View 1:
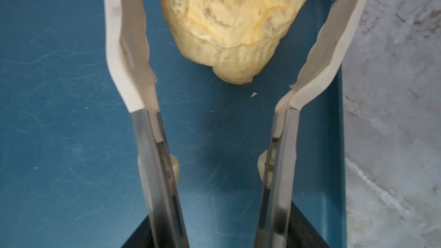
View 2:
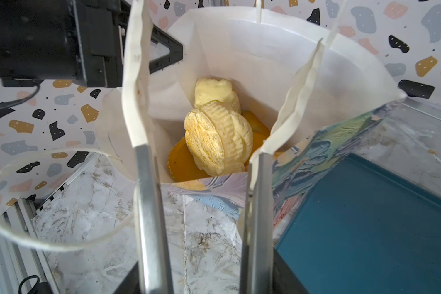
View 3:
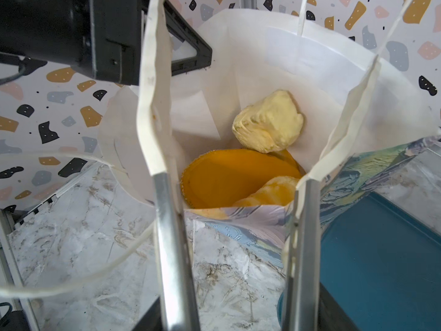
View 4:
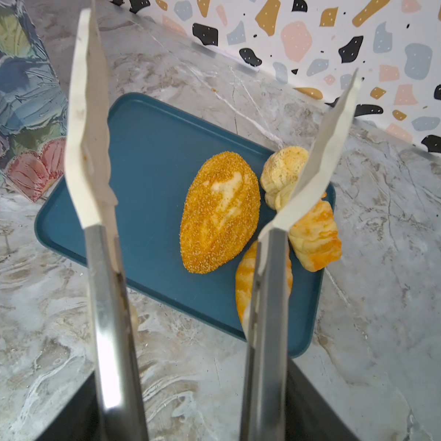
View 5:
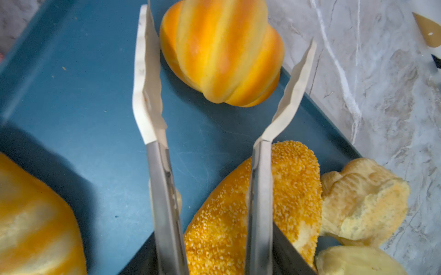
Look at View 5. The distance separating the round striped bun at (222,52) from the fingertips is 3.7 inches.
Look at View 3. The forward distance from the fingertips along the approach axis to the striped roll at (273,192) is 4.8 inches.
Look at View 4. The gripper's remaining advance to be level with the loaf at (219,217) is 8.0 inches.
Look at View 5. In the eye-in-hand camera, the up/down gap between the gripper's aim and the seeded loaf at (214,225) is 0.9 inches down.
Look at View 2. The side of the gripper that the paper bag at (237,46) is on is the right.
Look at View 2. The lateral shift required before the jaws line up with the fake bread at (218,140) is 0.4 inches right.
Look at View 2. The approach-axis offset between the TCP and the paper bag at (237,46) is 7.3 inches.
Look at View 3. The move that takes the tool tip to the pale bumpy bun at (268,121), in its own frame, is 1.1 inches right, 1.2 inches up and 6.2 inches forward.
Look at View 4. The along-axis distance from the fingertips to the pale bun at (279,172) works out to 10.5 inches.
